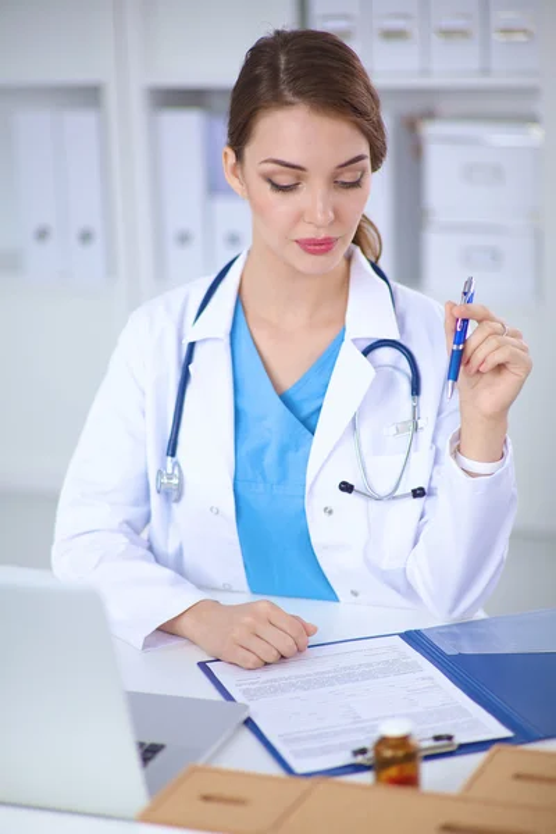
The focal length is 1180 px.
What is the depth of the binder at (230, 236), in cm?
333.6
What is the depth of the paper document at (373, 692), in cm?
119.2
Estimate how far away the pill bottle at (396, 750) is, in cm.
95.1
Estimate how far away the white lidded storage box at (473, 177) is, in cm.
312.1
